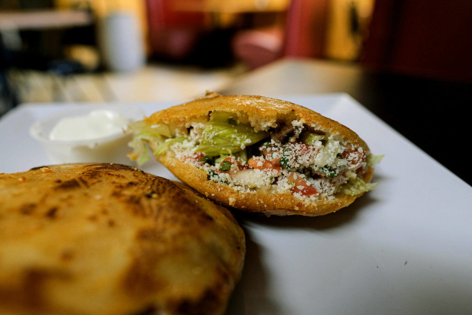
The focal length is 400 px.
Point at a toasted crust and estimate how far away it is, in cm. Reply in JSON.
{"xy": [258, 119], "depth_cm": 19.1}
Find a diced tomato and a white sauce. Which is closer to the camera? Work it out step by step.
Diced tomato: pixel (301, 185), depth ≈ 19.1 cm
White sauce: pixel (89, 126), depth ≈ 25.2 cm
Depths: 19.1 < 25.2
Closer to the camera: diced tomato
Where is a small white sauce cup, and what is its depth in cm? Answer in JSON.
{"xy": [89, 146], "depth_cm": 24.0}
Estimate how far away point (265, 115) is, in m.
0.183
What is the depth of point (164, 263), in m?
0.136
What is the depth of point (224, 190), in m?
0.190
